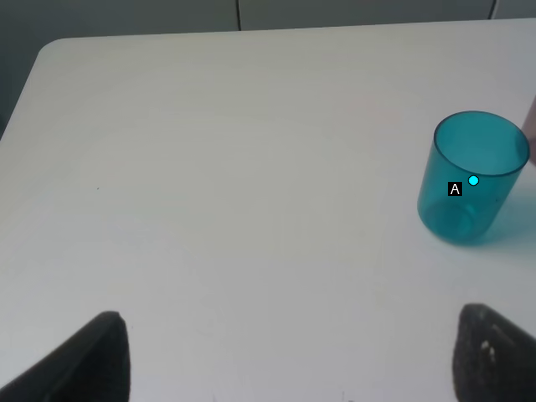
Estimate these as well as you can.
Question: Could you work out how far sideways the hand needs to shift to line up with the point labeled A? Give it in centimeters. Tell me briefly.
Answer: Best guess: 16.9 cm to the right.

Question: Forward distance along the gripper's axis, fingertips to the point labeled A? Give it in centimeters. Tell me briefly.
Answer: Looks like 22.5 cm.

